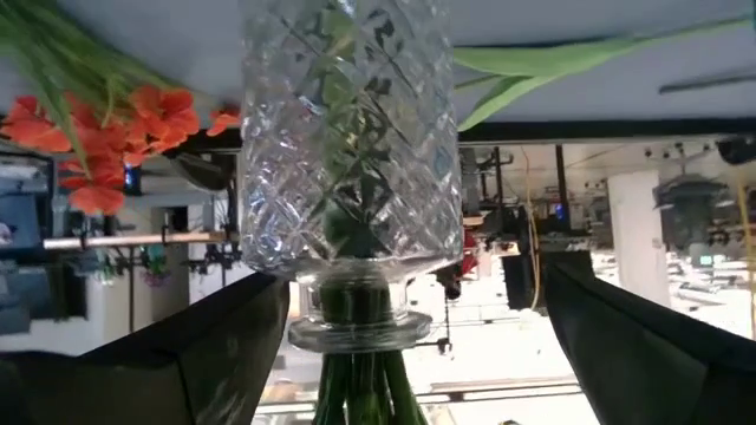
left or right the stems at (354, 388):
left
